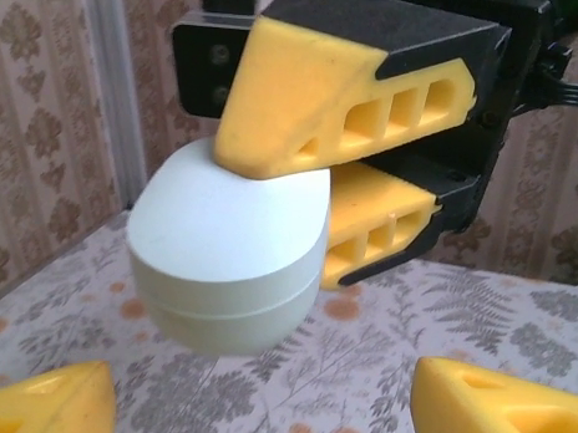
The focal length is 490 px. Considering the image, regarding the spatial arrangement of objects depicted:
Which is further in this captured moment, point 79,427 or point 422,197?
point 422,197

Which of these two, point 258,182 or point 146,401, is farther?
point 146,401

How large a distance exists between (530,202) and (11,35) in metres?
0.69

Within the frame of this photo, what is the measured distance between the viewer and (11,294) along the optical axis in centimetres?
58.4

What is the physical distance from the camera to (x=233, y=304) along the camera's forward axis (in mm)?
85

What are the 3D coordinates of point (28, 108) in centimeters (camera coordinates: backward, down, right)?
(-62.0, -14.4, -34.9)

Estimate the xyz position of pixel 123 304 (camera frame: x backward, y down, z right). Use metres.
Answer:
(-0.568, 0.105, -0.197)

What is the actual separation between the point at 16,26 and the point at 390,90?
0.64m

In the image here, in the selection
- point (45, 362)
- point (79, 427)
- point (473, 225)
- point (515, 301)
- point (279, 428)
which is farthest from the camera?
point (473, 225)

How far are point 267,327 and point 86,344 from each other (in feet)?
1.57

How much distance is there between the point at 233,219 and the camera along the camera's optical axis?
0.301 feet

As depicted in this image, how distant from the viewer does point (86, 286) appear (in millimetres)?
599

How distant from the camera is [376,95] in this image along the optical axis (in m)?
0.10

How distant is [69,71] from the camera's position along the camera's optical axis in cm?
67.7

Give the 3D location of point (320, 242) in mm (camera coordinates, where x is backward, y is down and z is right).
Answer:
(-95, 5, 6)

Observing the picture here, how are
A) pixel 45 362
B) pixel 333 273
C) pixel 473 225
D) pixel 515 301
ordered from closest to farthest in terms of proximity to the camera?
pixel 333 273, pixel 45 362, pixel 515 301, pixel 473 225

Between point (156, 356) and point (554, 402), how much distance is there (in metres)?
0.47

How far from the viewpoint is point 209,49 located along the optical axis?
186 millimetres

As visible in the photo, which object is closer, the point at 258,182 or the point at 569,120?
the point at 258,182

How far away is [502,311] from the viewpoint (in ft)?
1.83

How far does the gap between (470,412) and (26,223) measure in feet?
2.27

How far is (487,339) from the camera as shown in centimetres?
51.9

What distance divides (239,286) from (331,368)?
1.386 feet
